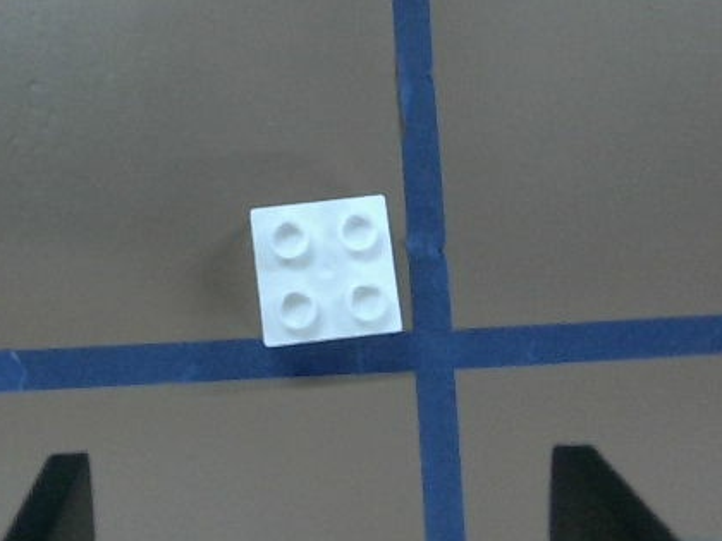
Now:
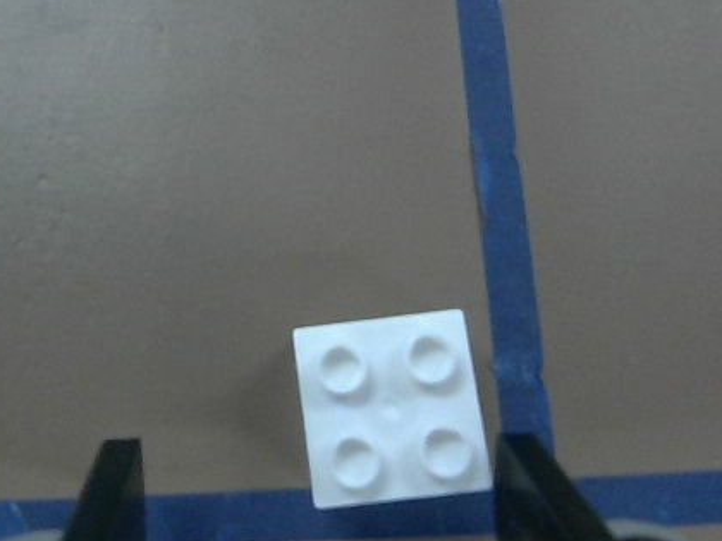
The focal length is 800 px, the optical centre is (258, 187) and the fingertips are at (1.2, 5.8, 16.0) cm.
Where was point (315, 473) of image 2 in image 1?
[266, 320]
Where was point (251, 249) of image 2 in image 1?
[214, 146]
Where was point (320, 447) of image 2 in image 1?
[271, 299]
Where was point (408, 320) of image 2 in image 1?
[342, 203]
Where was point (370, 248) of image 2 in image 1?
[311, 146]
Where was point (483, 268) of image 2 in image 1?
[402, 165]
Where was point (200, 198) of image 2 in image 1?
[170, 103]
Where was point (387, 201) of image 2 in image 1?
[327, 109]
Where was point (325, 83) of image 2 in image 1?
[278, 9]
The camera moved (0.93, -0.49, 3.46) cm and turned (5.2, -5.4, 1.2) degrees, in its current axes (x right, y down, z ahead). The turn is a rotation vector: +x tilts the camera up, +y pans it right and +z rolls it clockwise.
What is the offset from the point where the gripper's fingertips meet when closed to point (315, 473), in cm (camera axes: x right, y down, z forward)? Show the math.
Same point in image 1: (266, 320)
Lens distortion: small
With the camera's turn undone = (266, 320) rotated by (-5.2, 5.4, -1.2) degrees = (346, 396)
Shift in y = 396 - 473 = -77 px
Pixels from centre = 396 - 187 = 209 px
Depth = (focal length · move down - pixels from centre · move ahead) / shift = (800 · (-0.49) - 209 · 3.46) / (-77) = (-392 - 723.14) / (-77) = -1115.14 / (-77) = 14.5 cm
Right of the camera = (x - centre x) · depth / focal length = (315 - 258) · 14.5 / 800 = 1.0 cm
Down from the camera = (y - centre y) · depth / focal length = (473 - 187) · 14.5 / 800 = 5.2 cm
Offset = (right, down, depth) - fingertips = (1.0, 5.2, 14.5) - (1.2, 5.8, 16.0) = (-0.2, -0.6, -1.5) cm
Between the fingers? yes
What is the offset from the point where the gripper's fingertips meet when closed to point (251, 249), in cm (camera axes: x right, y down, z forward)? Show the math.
Same point in image 1: (214, 146)
Lens distortion: small
With the camera's turn undone = (214, 146) rotated by (-5.2, 5.4, -1.2) degrees = (289, 219)
Shift in x = 289 - 251 = 38 px
Pixels from centre = 289 - 258 = 31 px
Depth = (focal length · move right - pixels from centre · move ahead) / shift = (800 · 0.93 - 31 · 3.46) / 38 = (744 - 107.26) / 38 = 636.74 / 38 = 16.8 cm
Right of the camera = (x - centre x) · depth / focal length = (251 - 258) · 16.8 / 800 = -0.1 cm
Down from the camera = (y - centre y) · depth / focal length = (249 - 187) · 16.8 / 800 = 1.3 cm
Offset = (right, down, depth) - fingertips = (-0.1, 1.3, 16.8) - (1.2, 5.8, 16.0) = (-1.3, -4.5, 0.8) cm
Between the fingers? no
